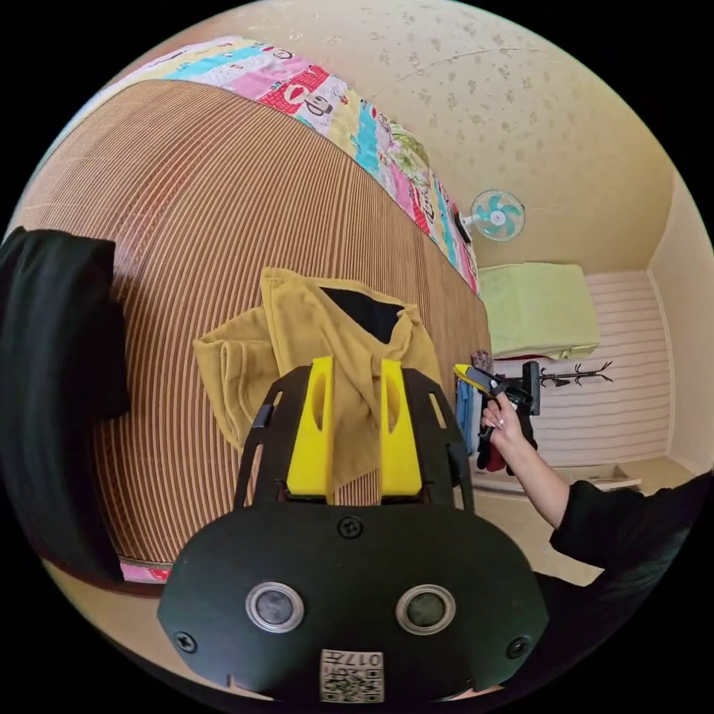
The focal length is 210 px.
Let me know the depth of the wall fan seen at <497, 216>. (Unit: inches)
~35.2 inches
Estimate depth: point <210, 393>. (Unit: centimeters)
~17.9 centimeters
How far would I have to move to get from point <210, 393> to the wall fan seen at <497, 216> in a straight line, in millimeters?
~1496 millimeters
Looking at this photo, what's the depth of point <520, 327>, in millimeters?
~1569 millimeters
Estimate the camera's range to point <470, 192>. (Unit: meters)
~0.971 meters
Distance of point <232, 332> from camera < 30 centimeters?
yes
